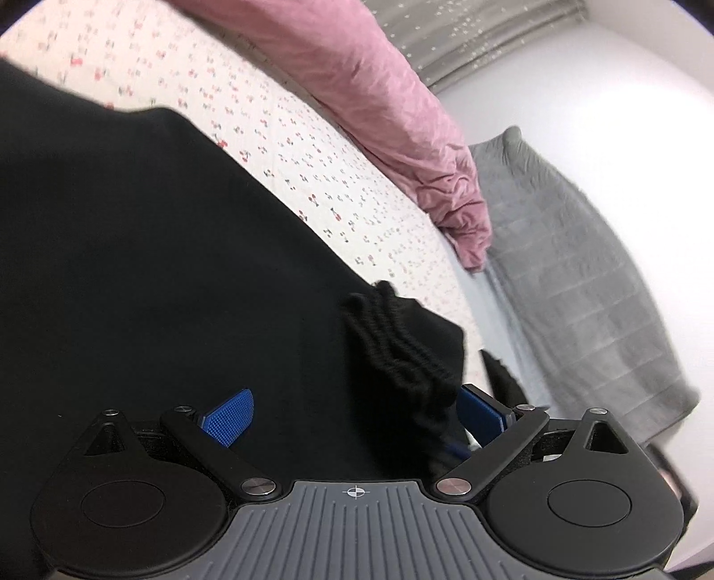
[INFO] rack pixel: no rack visible
